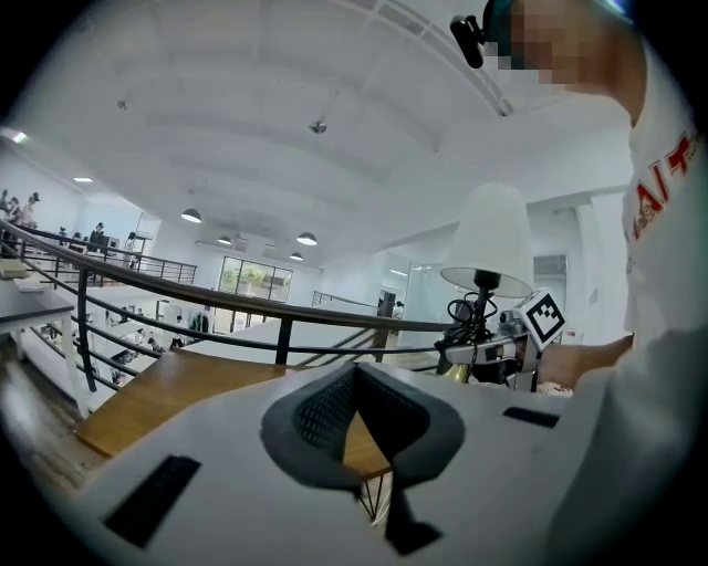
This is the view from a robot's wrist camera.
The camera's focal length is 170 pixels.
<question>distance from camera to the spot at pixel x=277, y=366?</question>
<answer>0.690 meters</answer>
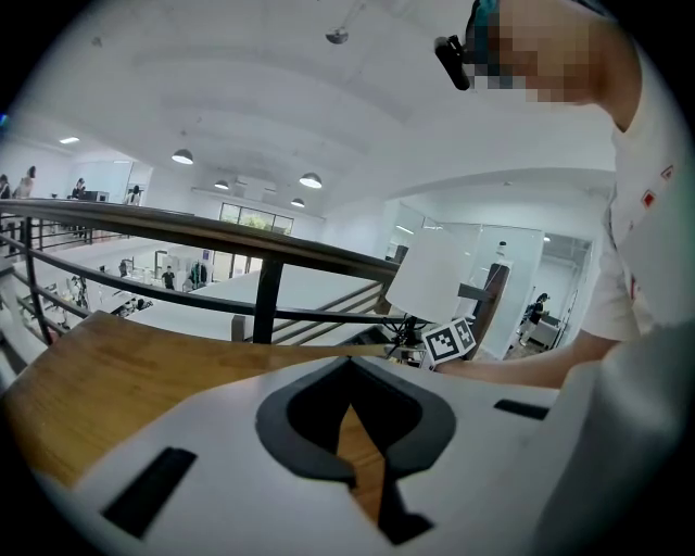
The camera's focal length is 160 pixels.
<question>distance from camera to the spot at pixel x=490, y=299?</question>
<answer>1.064 meters</answer>
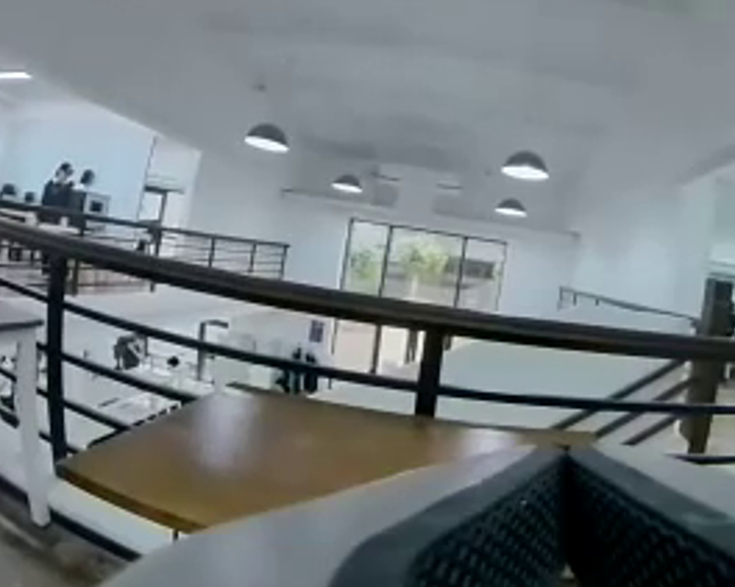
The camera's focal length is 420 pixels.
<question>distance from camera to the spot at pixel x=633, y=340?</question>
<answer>0.988 meters</answer>
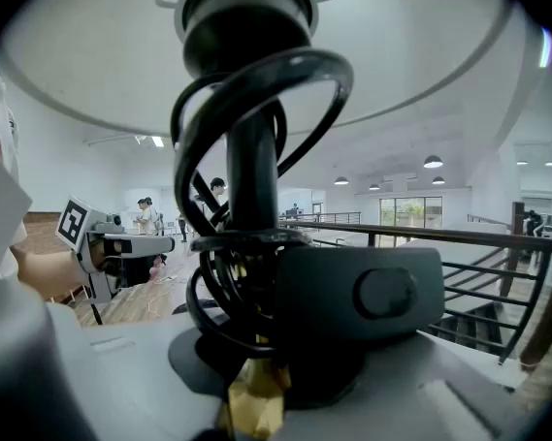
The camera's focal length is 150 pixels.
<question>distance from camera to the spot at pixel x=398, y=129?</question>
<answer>3.020 meters</answer>
